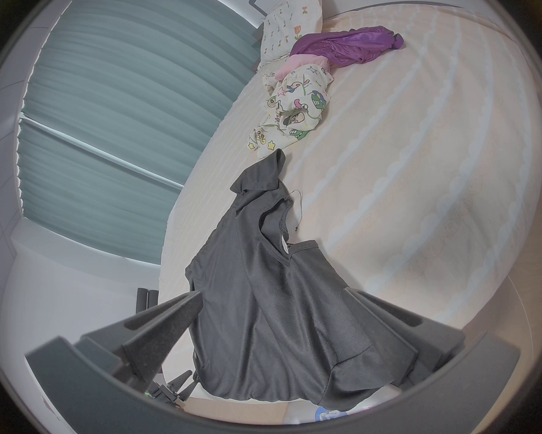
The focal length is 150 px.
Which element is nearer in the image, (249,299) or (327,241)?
(327,241)

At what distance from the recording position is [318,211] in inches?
8.89

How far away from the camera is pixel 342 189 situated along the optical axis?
20.8cm

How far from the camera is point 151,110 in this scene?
3.247ft

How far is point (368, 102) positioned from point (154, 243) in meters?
2.63

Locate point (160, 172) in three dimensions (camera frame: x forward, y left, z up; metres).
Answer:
(1.396, 1.182, 0.474)

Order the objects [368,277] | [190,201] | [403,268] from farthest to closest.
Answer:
[190,201] > [368,277] > [403,268]

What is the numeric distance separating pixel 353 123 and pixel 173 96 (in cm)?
157.8

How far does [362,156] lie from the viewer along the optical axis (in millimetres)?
197

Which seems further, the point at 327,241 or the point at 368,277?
the point at 327,241

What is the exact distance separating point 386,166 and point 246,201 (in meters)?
0.27

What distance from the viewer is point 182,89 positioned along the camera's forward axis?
100.5 centimetres

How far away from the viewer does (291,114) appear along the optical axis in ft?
1.01

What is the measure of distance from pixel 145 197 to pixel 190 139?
872mm

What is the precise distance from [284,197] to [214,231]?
0.28m

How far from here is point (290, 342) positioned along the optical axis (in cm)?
16.1

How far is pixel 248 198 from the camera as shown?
33.0 centimetres

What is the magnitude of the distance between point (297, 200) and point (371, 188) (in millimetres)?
120

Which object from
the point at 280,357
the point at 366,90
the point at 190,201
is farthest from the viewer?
the point at 190,201

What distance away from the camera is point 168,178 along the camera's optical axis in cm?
147.0

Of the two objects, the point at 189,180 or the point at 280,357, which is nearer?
the point at 280,357

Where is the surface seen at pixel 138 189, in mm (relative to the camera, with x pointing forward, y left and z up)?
(1375, 1486, 312)

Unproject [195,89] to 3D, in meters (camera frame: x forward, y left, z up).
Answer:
(1.050, 0.680, 1.149)
